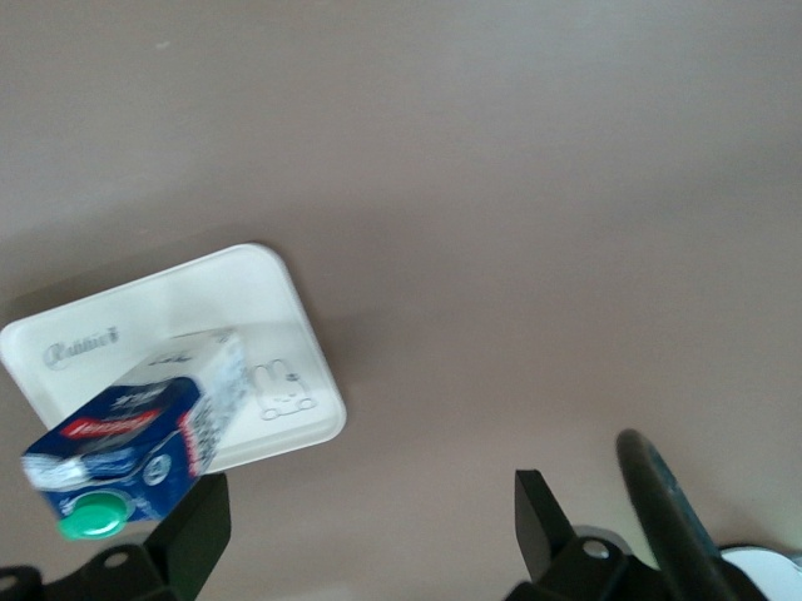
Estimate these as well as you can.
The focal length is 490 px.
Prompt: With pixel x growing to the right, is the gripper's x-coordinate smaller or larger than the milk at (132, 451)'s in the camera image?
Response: Larger.

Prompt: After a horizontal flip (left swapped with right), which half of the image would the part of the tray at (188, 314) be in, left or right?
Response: Right.

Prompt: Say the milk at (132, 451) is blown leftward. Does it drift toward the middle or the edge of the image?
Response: The edge.

